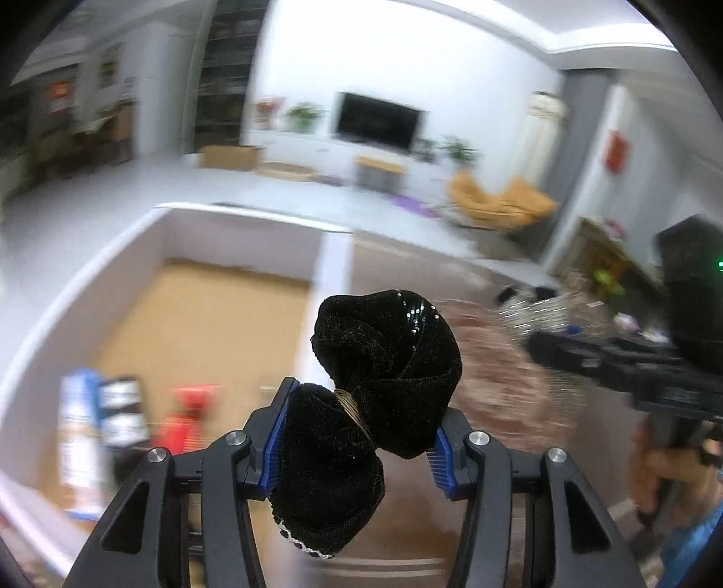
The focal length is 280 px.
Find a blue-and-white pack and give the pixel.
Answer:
[80, 435]

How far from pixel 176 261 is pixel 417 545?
0.541 m

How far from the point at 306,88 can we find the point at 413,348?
10.898 ft

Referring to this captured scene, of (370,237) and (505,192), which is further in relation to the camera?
(505,192)

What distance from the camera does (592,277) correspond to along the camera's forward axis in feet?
6.258

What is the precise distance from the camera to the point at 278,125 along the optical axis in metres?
2.529

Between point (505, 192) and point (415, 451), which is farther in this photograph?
point (505, 192)

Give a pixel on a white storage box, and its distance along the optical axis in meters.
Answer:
[335, 272], 0.316 meters

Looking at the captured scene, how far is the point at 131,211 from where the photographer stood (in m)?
1.635

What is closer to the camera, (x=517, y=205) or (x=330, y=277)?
(x=330, y=277)

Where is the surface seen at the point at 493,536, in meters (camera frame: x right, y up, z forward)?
(0.032, -0.052, 0.044)

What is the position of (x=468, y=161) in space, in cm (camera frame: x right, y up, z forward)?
(127.2, 173.3, 264.6)

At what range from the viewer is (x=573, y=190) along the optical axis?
2.016m

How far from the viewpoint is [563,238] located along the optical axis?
7.317 feet

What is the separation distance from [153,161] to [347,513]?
4235 millimetres

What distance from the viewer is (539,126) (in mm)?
2076

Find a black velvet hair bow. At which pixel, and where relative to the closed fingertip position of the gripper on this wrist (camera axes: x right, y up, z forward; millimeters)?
(384, 376), offset (10, 12, -31)

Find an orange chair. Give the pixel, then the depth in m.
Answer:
(498, 203), 1.886 m

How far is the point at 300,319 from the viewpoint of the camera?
1.276ft

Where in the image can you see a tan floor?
(204, 324)

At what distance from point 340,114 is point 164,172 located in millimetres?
2087

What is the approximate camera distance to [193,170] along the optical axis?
2406 mm
